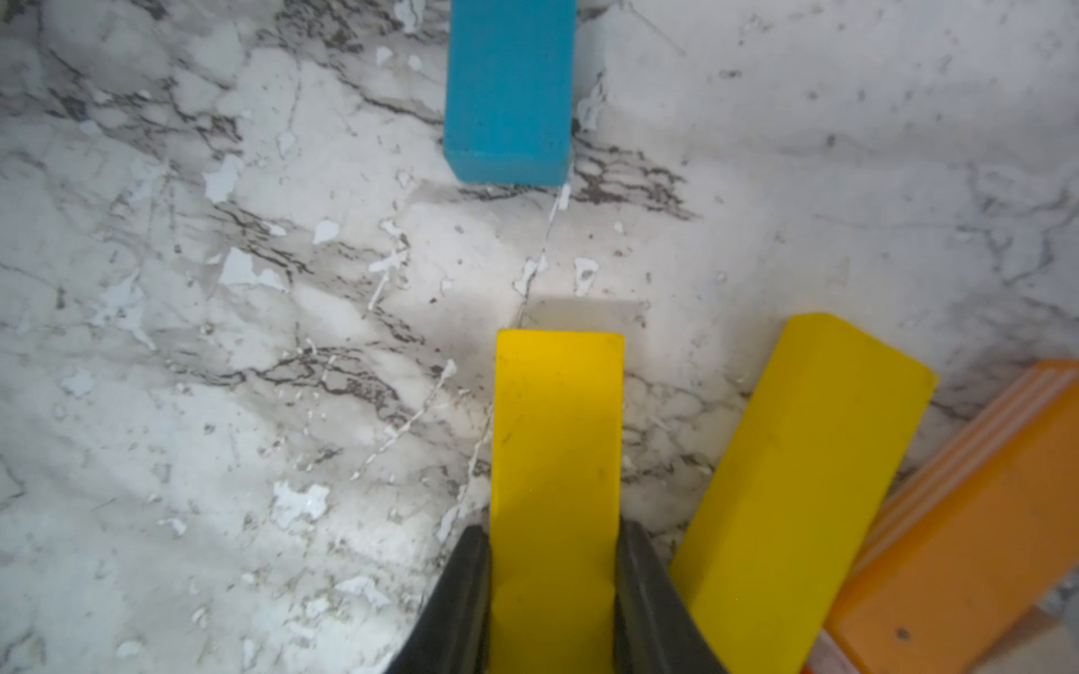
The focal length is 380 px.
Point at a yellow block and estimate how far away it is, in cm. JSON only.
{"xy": [841, 396], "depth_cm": 8.7}
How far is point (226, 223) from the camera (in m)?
0.102
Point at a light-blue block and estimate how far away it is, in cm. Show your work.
Pixel: (511, 38)
Opposite edges: (447, 88), (572, 93)
Apparent span = √((572 - 447)² + (93 - 88)²) = 125 px
True span ≈ 2.9 cm
Depth = focal length × true span / apparent span = 380 × 2.9 / 125 = 8.8 cm
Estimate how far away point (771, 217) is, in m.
0.101
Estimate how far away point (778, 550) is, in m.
0.087
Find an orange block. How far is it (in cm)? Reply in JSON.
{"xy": [972, 541], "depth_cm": 8.8}
